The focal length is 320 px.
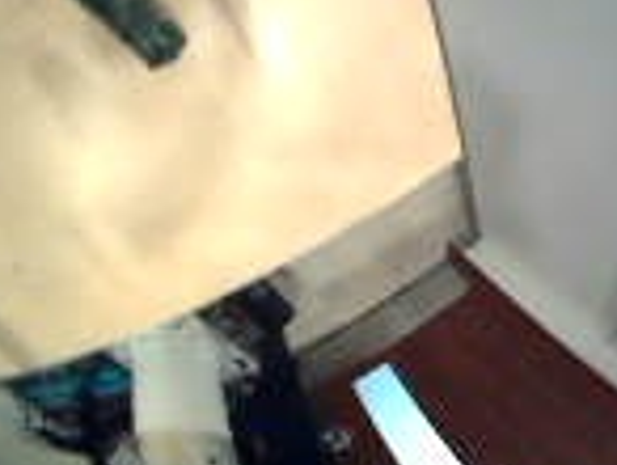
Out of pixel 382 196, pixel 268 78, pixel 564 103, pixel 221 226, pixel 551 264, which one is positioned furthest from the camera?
pixel 551 264

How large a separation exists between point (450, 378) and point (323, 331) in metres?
0.593

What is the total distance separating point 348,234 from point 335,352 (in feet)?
2.112

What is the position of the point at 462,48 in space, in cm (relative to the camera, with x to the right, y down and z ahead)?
(44.7, -51.5, 73.7)

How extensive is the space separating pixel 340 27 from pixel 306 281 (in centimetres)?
119.6

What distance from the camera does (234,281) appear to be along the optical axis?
285 mm

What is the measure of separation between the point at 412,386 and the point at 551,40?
1384mm

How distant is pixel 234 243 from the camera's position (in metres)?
0.260

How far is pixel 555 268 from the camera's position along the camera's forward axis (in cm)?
99.5

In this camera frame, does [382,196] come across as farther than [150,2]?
Yes

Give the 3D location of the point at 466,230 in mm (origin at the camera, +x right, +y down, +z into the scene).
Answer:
(772, 30, 1492)

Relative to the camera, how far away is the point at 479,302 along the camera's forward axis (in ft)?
4.732

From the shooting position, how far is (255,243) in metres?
0.265

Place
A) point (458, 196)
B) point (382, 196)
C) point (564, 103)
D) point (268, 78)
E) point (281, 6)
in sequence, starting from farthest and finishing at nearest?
1. point (458, 196)
2. point (564, 103)
3. point (382, 196)
4. point (268, 78)
5. point (281, 6)

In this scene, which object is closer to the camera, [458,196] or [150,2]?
[150,2]

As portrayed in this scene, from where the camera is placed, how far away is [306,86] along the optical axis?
0.195m

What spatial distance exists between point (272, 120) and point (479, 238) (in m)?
1.510

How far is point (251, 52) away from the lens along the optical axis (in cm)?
17.3

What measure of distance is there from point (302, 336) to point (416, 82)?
145.1 cm

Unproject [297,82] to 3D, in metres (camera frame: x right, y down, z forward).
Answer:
(-0.010, -0.095, 0.192)

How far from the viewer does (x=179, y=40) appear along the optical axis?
5.60 inches

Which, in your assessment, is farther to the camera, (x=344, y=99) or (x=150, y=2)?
(x=344, y=99)

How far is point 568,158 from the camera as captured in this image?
632mm
